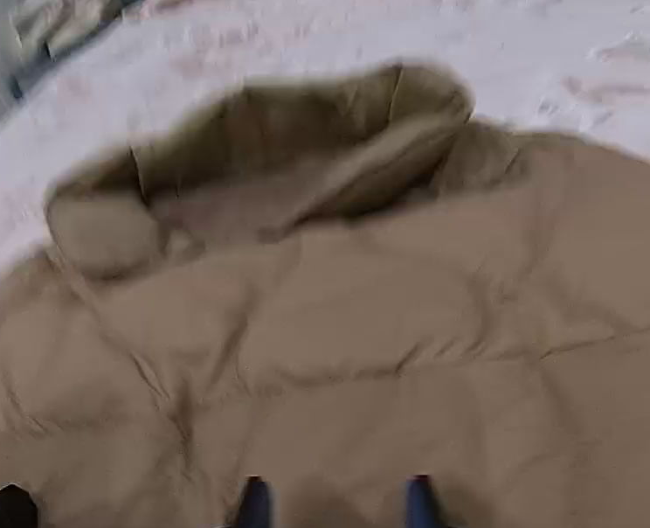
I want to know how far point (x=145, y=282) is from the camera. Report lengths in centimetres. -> 21.5 centimetres
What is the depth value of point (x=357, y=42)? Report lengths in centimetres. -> 50.3 centimetres
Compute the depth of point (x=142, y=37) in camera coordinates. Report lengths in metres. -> 0.912 metres
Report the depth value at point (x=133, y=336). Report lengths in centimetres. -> 19.9 centimetres
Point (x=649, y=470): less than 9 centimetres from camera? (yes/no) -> No
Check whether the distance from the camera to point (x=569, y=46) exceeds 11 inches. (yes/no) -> Yes
